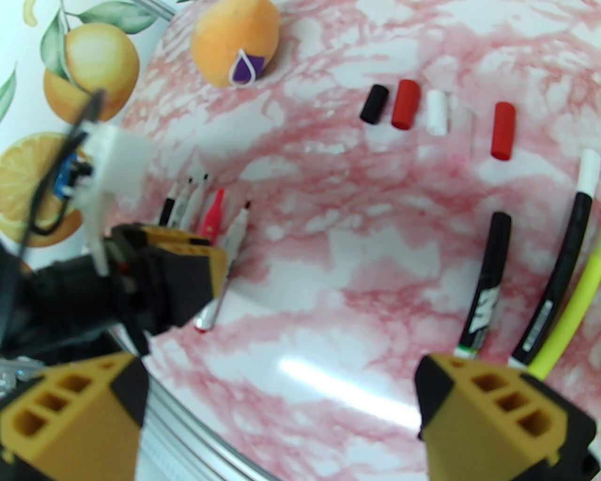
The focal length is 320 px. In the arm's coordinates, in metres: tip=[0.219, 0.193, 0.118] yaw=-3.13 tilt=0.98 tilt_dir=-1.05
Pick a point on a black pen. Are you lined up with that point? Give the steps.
Black pen: at (481, 313)
Going straight down, the gripper lands at: (395, 351)
Error right in the image ≈ 0.058 m
Error up in the image ≈ 0.017 m
Image right, in the arm's axes = (cos(yaw), sin(yaw)) = (cos(-3.13), sin(-3.13)) = (-1.000, -0.012)
Image up, in the arm's axes = (-sin(yaw), cos(yaw)) = (0.012, -1.000)
Move = error right * image right + error up * image up = 0.058 * (-1.000, -0.012) + 0.017 * (0.012, -1.000) = (-0.058, -0.018) m
Target = tip + move = (0.219, 0.193) + (-0.058, -0.018) = (0.161, 0.175) m
Distance to move = sqrt((-0.058)^2 + (-0.018)^2) = 0.061 m
Lined up (within 0.02 m)? 0.061 >= 0.02, so no
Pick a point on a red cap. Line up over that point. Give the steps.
Red cap: at (410, 92)
Going straight down, the gripper lands at: (395, 351)
Error right in the image ≈ 0.042 m
Error up in the image ≈ 0.173 m
Image right, in the arm's axes = (cos(yaw), sin(yaw)) = (cos(-3.13), sin(-3.13)) = (-1.000, -0.012)
Image up, in the arm's axes = (-sin(yaw), cos(yaw)) = (0.012, -1.000)
Move = error right * image right + error up * image up = 0.042 * (-1.000, -0.012) + 0.173 * (0.012, -1.000) = (-0.040, -0.174) m
Target = tip + move = (0.219, 0.193) + (-0.040, -0.174) = (0.179, 0.019) m
Distance to move = sqrt((-0.040)^2 + (-0.174)^2) = 0.179 m
Already lined up (within 0.02 m)? 0.179 >= 0.02, so no
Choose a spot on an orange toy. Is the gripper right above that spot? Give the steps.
Orange toy: at (235, 41)
Going straight down, the gripper lands at: (395, 351)
Error right in the image ≈ -0.083 m
Error up in the image ≈ 0.264 m
Image right, in the arm's axes = (cos(yaw), sin(yaw)) = (cos(-3.13), sin(-3.13)) = (-1.000, -0.012)
Image up, in the arm's axes = (-sin(yaw), cos(yaw)) = (0.012, -1.000)
Move = error right * image right + error up * image up = -0.083 * (-1.000, -0.012) + 0.264 * (0.012, -1.000) = (0.086, -0.263) m
Target = tip + move = (0.219, 0.193) + (0.086, -0.263) = (0.305, -0.070) m
Distance to move = sqrt(0.086^2 + (-0.263)^2) = 0.277 m
Lined up (within 0.02 m)? 0.277 >= 0.02, so no
